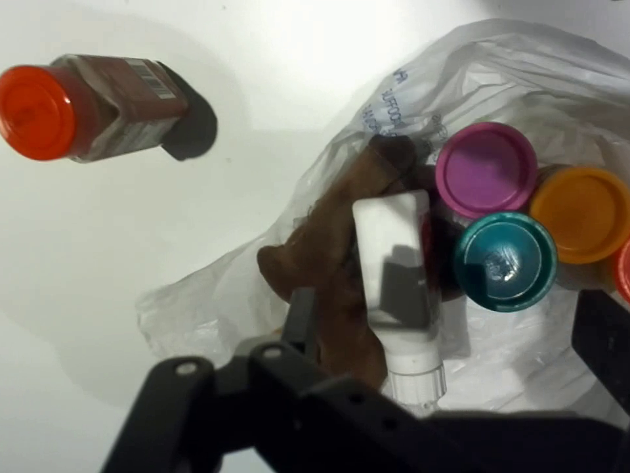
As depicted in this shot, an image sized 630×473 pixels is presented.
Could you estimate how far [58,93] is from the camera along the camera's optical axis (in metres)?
0.233

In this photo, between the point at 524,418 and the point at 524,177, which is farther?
the point at 524,177

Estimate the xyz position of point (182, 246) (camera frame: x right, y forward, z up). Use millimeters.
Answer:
(-97, 367, -8)

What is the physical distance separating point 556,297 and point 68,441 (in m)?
0.445

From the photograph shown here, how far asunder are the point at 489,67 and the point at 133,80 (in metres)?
0.194

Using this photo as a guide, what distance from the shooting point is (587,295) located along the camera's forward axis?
14.4cm

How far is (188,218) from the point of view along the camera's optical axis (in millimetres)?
358

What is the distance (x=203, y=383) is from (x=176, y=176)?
26.5cm

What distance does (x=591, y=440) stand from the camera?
85 mm

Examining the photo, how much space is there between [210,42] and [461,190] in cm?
18.5

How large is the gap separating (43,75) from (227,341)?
207 mm

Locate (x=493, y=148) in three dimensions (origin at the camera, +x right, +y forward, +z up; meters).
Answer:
(0.091, 0.239, 0.045)

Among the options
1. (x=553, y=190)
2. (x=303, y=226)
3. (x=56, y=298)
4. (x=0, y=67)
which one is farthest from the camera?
(x=56, y=298)

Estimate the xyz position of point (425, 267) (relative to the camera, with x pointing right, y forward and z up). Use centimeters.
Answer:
(5.6, 23.9, -1.6)

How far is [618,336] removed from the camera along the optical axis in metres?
0.125

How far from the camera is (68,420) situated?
0.458 metres

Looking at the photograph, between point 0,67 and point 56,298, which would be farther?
point 56,298

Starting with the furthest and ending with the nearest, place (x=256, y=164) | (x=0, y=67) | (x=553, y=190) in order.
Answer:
(x=0, y=67)
(x=256, y=164)
(x=553, y=190)

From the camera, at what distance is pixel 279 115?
316 mm

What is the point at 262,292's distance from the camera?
34.3 centimetres

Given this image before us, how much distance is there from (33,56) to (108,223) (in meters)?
0.123

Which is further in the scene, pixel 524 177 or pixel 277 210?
pixel 277 210

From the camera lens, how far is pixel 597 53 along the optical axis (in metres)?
0.223
